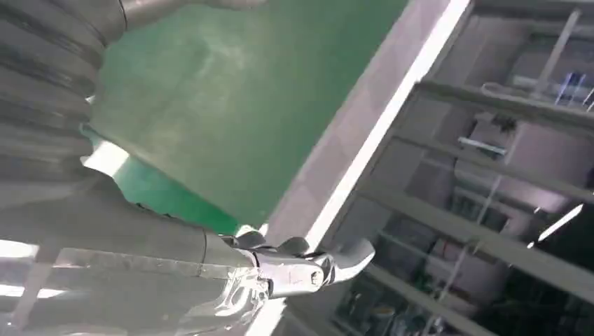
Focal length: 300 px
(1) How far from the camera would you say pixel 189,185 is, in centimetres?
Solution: 51.7 centimetres.
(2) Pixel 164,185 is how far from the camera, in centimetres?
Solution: 48.7 centimetres.
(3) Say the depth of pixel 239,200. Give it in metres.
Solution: 0.630 metres.
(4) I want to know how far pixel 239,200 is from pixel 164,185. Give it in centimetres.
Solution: 17.5 centimetres.
